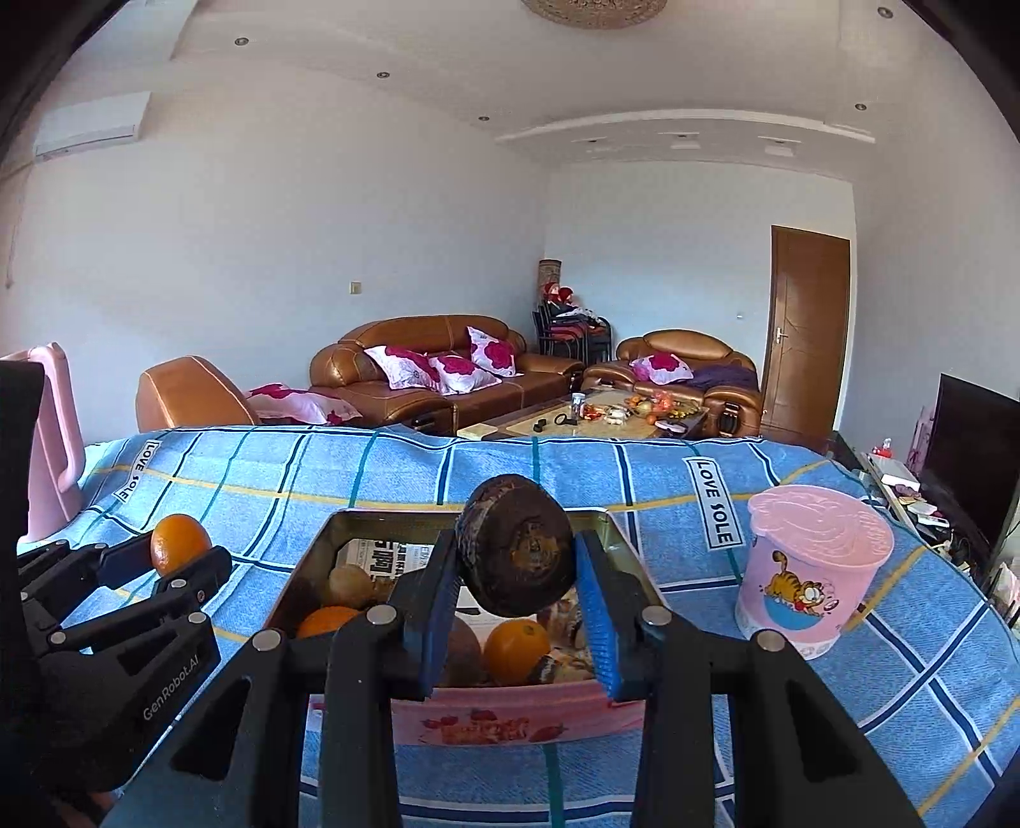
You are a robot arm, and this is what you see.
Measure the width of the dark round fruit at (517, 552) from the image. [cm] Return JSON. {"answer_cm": 3.4}
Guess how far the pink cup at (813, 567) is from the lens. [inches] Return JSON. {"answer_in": 5.9}
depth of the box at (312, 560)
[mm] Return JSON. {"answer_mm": 210}
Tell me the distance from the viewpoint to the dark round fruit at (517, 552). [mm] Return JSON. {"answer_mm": 106}
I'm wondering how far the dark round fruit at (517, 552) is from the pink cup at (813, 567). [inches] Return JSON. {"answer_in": 6.4}
